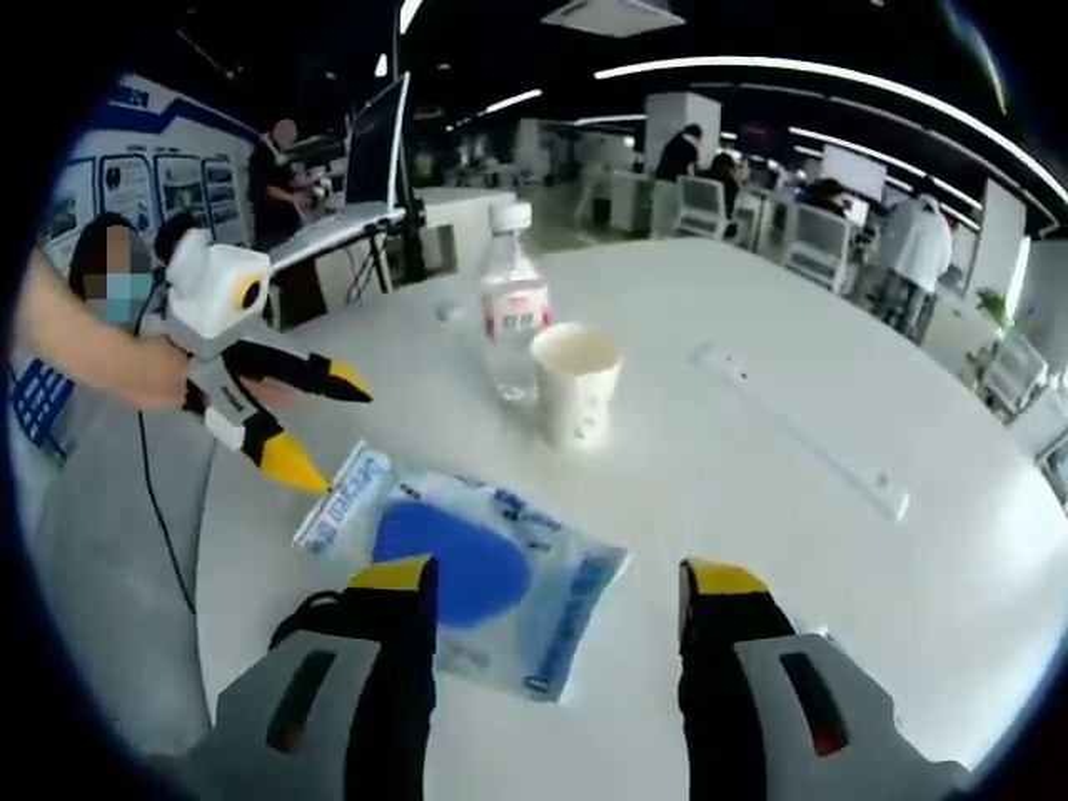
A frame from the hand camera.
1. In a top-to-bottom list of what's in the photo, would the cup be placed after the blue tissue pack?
No.
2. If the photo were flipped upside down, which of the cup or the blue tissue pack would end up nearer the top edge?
The blue tissue pack.
